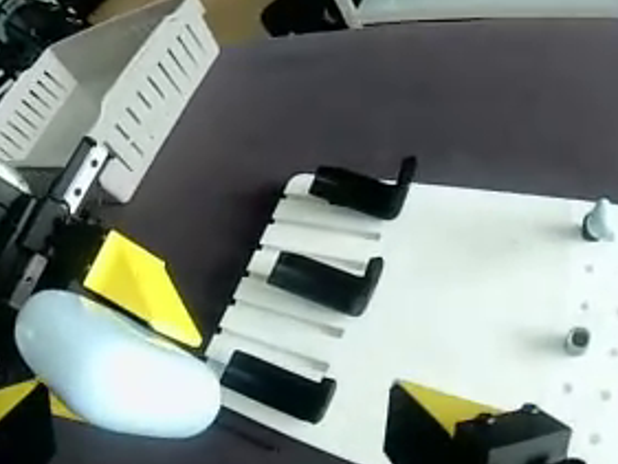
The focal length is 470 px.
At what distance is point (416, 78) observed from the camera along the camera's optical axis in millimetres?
336

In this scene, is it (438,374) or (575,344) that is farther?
(438,374)

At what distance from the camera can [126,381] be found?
0.292ft

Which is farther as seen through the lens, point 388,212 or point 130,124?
point 130,124

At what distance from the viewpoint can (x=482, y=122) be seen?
28.9cm

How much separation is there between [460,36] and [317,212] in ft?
0.640

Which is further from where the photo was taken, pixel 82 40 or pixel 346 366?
pixel 82 40

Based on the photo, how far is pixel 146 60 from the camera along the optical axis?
1.301 ft

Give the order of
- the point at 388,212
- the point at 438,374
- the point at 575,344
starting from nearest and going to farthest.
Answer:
1. the point at 575,344
2. the point at 438,374
3. the point at 388,212

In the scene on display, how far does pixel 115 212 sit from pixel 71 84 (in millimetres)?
369

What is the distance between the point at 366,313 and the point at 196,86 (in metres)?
0.333

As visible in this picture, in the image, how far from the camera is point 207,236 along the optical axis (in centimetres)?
33.7

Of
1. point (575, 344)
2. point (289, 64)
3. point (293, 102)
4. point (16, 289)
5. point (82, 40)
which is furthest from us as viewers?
point (82, 40)

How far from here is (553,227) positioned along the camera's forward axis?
0.223 metres

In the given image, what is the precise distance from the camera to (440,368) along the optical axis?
0.212 m

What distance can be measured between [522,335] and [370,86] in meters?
0.227

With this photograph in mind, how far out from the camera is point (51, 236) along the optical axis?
165 mm

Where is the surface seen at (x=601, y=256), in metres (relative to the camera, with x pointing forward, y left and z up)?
(0.203, -0.151, -0.012)

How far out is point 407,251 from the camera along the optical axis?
0.253 m

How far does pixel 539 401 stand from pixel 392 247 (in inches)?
4.64

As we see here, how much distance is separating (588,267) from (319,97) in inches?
9.74

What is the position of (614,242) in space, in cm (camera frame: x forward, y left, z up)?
(20.3, -15.9, -0.6)

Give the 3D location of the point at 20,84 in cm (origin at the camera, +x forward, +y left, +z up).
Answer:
(57.0, 42.0, 22.3)
